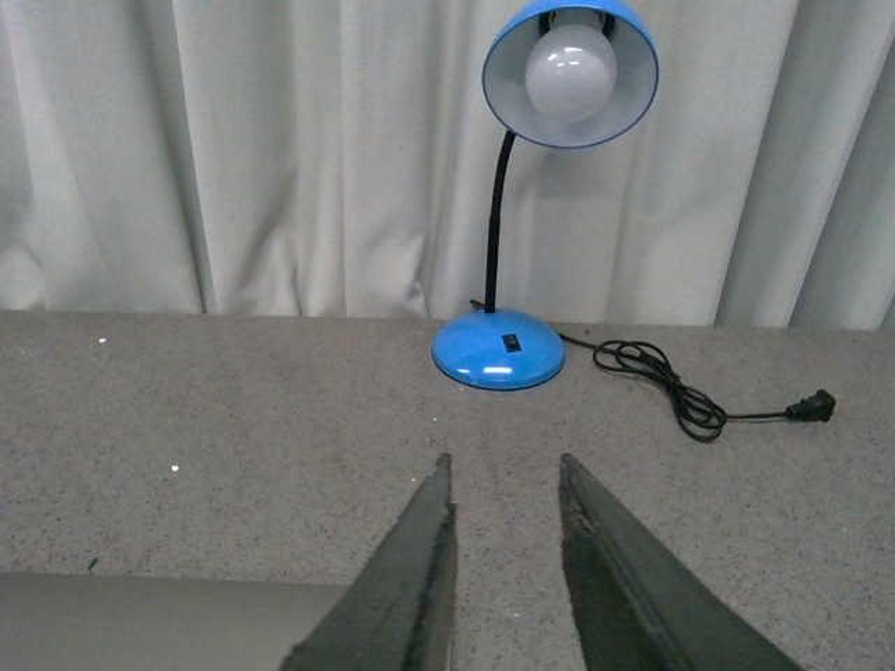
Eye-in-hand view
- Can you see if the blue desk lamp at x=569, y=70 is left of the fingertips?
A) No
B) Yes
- A) No
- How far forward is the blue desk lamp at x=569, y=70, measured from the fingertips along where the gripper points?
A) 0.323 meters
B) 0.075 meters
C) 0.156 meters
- A) 0.323 meters
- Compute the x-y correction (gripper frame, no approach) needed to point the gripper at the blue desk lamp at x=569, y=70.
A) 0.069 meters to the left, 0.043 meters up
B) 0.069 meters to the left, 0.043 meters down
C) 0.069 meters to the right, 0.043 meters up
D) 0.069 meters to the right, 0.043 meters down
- C) 0.069 meters to the right, 0.043 meters up
